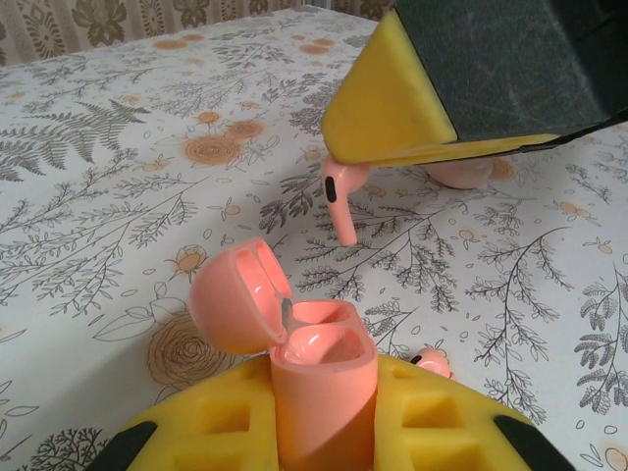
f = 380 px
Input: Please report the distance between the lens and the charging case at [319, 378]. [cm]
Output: 6.5
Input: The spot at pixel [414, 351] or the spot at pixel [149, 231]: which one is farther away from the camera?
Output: spot at pixel [149, 231]
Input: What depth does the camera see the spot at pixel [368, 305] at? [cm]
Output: 19.4
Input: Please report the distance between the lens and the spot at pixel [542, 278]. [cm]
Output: 21.7
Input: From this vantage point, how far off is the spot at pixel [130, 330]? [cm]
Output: 17.3
